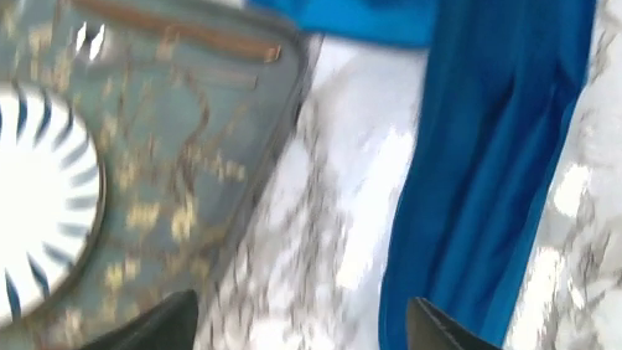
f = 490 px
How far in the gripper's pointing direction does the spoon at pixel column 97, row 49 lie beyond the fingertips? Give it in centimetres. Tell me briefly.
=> 32.0 cm along the approach axis.
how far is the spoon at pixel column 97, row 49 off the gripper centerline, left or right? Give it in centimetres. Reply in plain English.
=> For the spoon at pixel column 97, row 49: 18.9 cm to the left.
